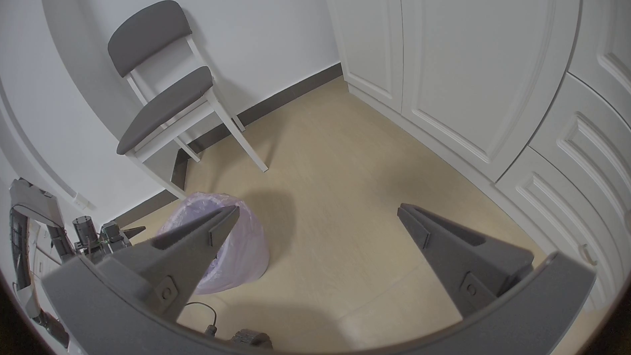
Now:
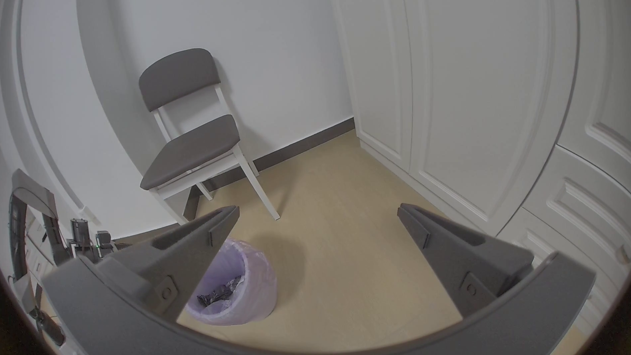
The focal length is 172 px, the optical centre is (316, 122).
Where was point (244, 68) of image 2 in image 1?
[217, 15]
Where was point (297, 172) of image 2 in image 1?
[284, 122]
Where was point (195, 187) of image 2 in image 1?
[180, 150]
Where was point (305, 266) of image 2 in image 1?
[296, 216]
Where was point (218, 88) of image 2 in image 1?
[190, 40]
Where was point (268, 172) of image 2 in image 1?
[253, 125]
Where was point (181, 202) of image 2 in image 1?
[167, 168]
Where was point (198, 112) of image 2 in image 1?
[173, 70]
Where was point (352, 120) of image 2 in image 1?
[339, 65]
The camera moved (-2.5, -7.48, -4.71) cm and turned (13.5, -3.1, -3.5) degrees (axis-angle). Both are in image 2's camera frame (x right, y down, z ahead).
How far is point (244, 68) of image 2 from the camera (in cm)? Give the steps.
In image 1: (217, 15)
Lens distortion: too large to triangulate
Depth by eye ≈ 81.9 cm
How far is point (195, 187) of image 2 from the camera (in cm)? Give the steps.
In image 1: (180, 150)
Lens distortion: too large to triangulate
Depth by eye ≈ 89.2 cm
